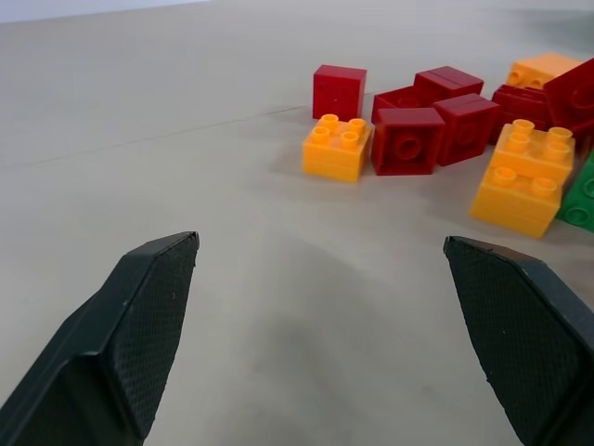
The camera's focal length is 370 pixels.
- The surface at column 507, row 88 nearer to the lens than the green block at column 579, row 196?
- no
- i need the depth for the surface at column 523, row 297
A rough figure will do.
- 7 cm
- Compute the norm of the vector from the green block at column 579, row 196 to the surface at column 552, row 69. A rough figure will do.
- 12 cm
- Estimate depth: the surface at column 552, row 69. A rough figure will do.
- 24 cm
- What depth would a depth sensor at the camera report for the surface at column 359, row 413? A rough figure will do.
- 11 cm
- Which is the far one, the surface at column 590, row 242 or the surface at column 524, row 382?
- the surface at column 590, row 242
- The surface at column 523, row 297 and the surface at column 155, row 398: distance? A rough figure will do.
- 7 cm
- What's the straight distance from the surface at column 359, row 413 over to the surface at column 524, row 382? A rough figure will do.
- 6 cm
